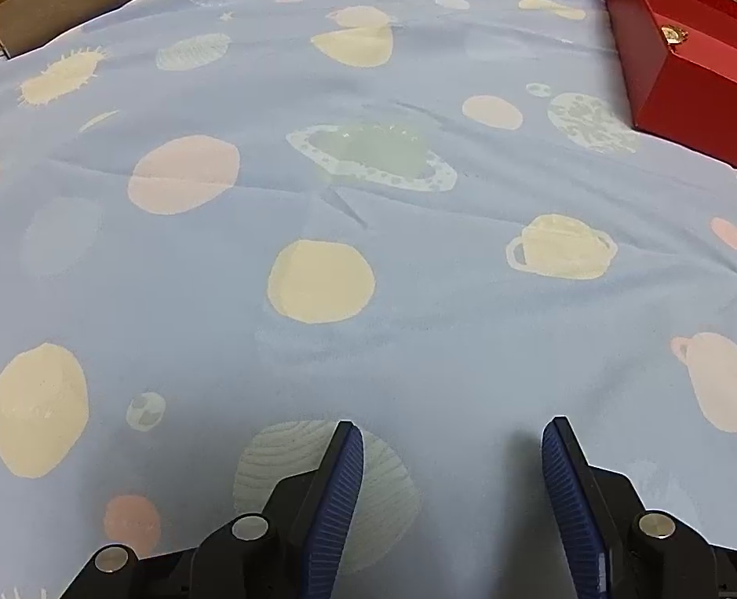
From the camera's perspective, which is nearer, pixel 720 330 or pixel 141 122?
pixel 720 330

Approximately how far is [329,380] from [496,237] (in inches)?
3.13

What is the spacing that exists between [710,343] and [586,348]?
0.054 meters

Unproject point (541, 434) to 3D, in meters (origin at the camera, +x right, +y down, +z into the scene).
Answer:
(0.049, 0.039, 0.129)

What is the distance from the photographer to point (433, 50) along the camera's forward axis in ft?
0.810

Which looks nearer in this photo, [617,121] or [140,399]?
[140,399]

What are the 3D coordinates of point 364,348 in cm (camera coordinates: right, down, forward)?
(-0.1, 1.4, 14.4)

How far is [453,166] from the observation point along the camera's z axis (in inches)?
7.53

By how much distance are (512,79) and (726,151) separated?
0.412ft

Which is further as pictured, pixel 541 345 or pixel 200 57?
pixel 200 57

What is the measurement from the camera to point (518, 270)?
0.530 feet

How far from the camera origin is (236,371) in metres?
0.139

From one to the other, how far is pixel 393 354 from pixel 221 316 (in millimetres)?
56

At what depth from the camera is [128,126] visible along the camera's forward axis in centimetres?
20.7

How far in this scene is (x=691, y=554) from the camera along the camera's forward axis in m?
0.058

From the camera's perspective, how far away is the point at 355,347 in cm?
14.4

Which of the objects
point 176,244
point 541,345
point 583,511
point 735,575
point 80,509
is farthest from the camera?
point 176,244

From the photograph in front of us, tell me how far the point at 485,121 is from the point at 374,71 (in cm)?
6.5

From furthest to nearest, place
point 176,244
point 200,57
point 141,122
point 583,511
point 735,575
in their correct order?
point 200,57 → point 141,122 → point 176,244 → point 583,511 → point 735,575

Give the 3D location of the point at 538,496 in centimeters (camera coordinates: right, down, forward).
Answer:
(4.5, 5.4, 11.8)

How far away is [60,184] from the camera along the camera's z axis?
0.186 meters

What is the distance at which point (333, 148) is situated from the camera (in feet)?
0.640

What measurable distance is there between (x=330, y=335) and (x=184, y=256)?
0.062m
